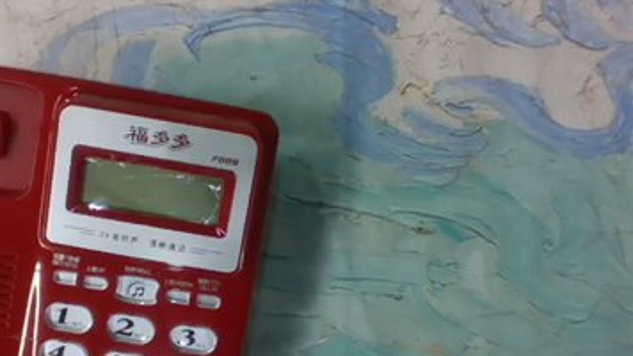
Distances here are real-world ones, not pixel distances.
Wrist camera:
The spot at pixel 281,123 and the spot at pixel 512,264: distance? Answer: Best guess: 13.9 cm.
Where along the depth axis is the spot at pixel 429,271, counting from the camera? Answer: The depth is 42.3 cm.
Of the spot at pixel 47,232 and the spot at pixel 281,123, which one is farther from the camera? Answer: The spot at pixel 281,123 is further away.
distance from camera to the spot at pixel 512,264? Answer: Its depth is about 42.7 cm.
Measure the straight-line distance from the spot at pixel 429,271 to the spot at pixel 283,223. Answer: ~7.9 cm
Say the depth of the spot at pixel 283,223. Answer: Roughly 41.6 cm from the viewpoint.
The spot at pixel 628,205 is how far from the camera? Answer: Maybe 43.4 cm.
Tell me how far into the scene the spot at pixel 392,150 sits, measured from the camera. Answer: Approximately 42.3 cm.
